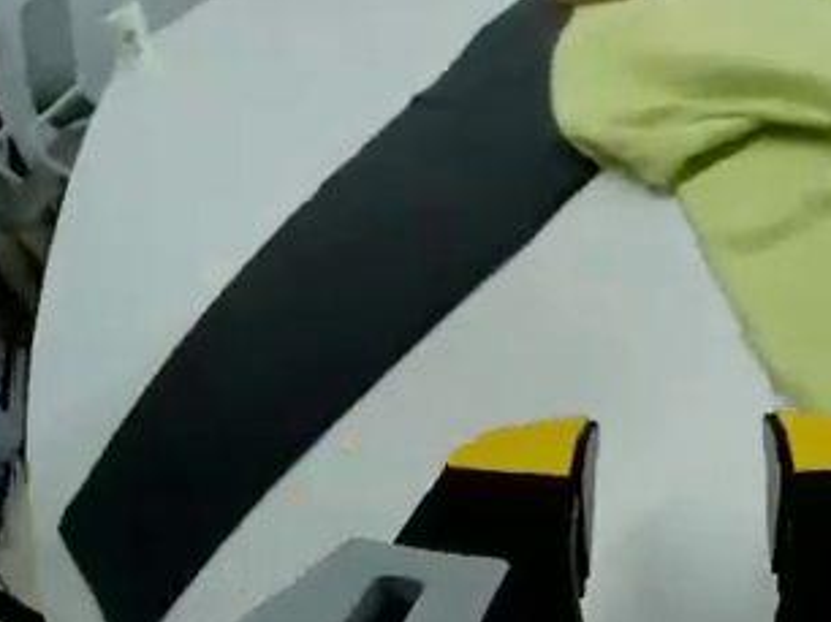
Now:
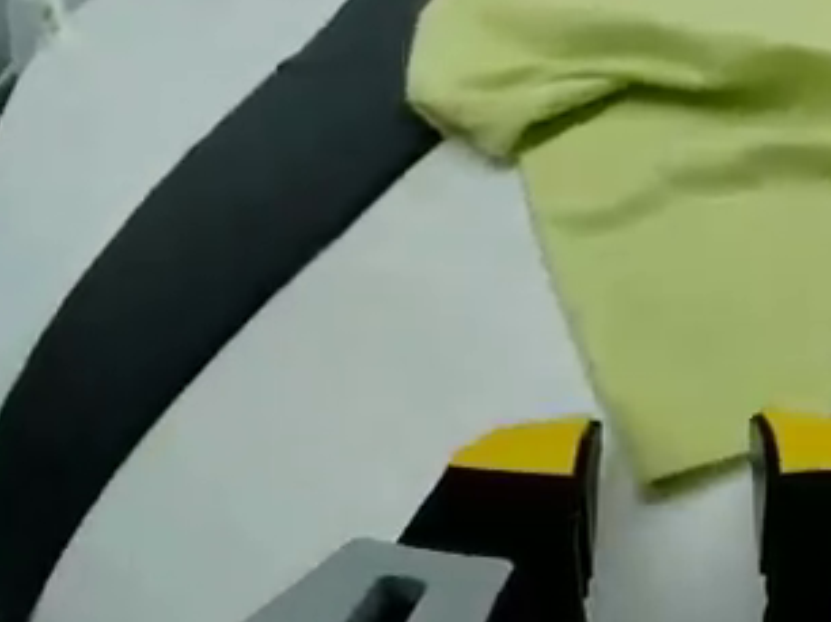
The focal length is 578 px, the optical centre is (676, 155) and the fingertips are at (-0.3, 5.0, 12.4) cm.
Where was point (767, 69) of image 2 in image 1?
out of view
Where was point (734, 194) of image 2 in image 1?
out of view
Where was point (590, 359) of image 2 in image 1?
[769, 364]
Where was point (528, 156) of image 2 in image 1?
[685, 185]
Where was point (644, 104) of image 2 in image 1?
[777, 140]
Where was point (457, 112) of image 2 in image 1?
[618, 147]
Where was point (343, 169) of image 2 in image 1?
[506, 195]
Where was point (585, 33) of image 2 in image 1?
[715, 76]
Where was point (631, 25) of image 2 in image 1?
[757, 70]
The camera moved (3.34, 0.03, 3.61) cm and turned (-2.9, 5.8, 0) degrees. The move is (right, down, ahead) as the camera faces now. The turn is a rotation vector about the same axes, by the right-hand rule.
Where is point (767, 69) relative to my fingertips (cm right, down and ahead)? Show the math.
In image 1: out of view, so can't triangulate
Depth ≈ 21.8 cm
Right of the camera = (x − centre x) × depth ÷ focal length = (767 − 676) × 21.8 ÷ 578 = 3.4 cm
Down from the camera = (y − centre y) × depth ÷ focal length = (69 − 155) × 21.8 ÷ 578 = -3.2 cm
Offset = (right, down, depth) − fingertips = (3.4, -3.2, 21.8) − (-0.3, 5.0, 12.4) = (3.7, -8.2, 9.4) cm
Between the fingers? no
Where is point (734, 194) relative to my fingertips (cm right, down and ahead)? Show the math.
In image 1: out of view, so can't triangulate
Depth ≈ 19.1 cm
Right of the camera = (x − centre x) × depth ÷ focal length = (734 − 676) × 19.1 ÷ 578 = 1.9 cm
Down from the camera = (y − centre y) × depth ÷ focal length = (194 − 155) × 19.1 ÷ 578 = 1.3 cm
Offset = (right, down, depth) − fingertips = (1.9, 1.3, 19.1) − (-0.3, 5.0, 12.4) = (2.2, -3.7, 6.7) cm
Between the fingers? no
